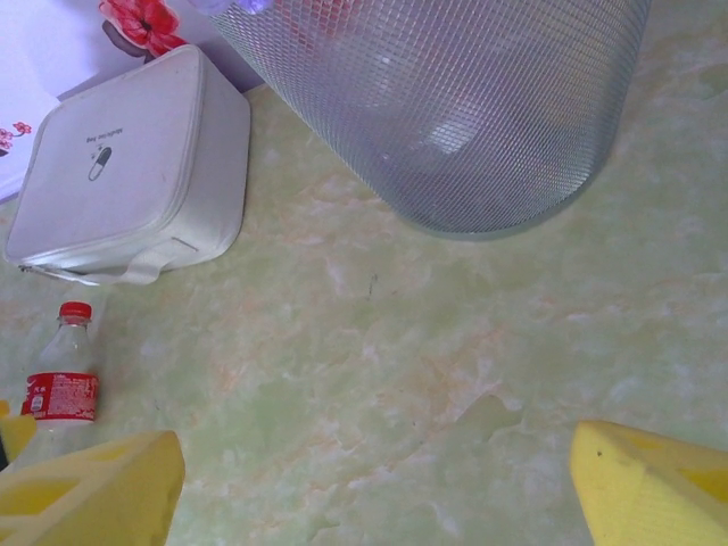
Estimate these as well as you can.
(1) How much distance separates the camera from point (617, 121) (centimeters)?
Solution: 31.1 centimeters
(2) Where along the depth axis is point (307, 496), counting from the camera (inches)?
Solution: 13.8 inches
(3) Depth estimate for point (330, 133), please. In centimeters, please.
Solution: 26.4 centimeters
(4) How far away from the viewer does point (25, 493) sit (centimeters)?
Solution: 7.1 centimeters
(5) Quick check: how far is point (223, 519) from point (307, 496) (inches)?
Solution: 3.3 inches
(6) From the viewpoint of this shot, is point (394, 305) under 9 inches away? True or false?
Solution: false
